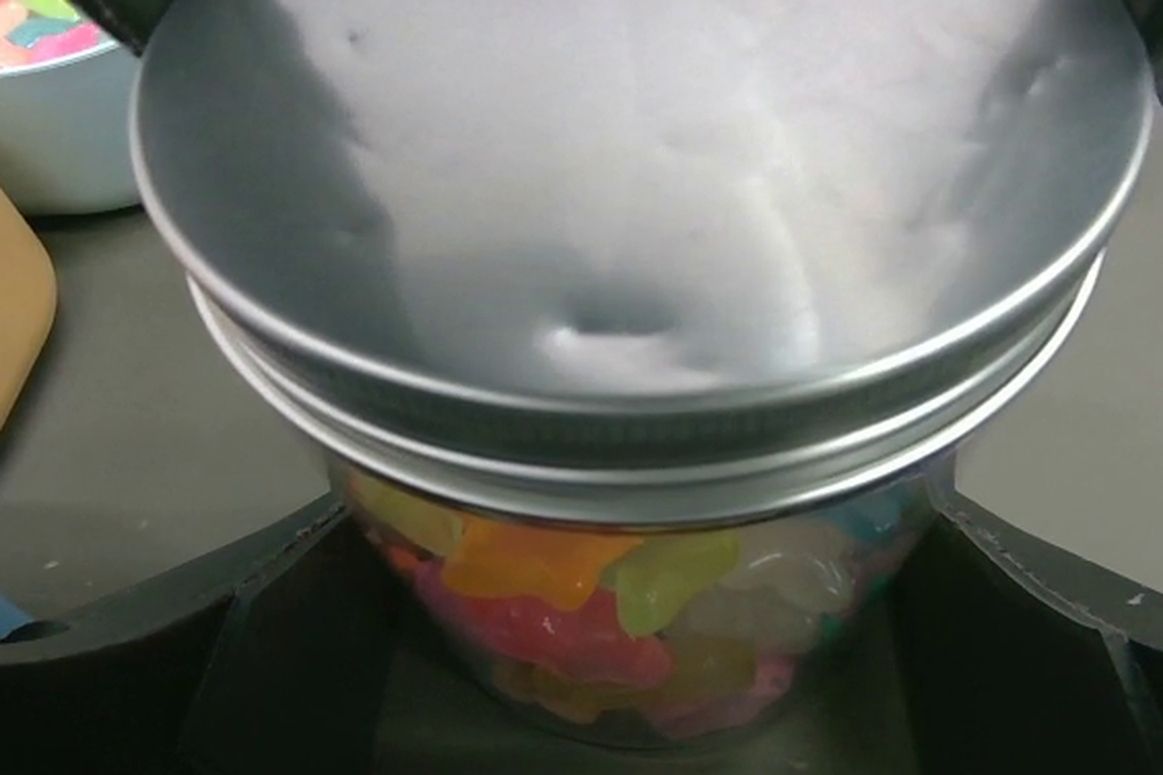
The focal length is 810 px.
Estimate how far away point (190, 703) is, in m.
0.075
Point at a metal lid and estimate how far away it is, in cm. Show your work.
Location: (623, 182)
Opposite edges: (147, 201), (1122, 201)
Size in the image = 1122 − 147 = 975 px
Physical size ≈ 7.1 cm
Distance from the camera = focal length × physical size / size in the image = 810 × 7.1 / 975 = 5.9 cm
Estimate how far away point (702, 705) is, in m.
0.110
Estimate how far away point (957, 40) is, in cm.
6.8
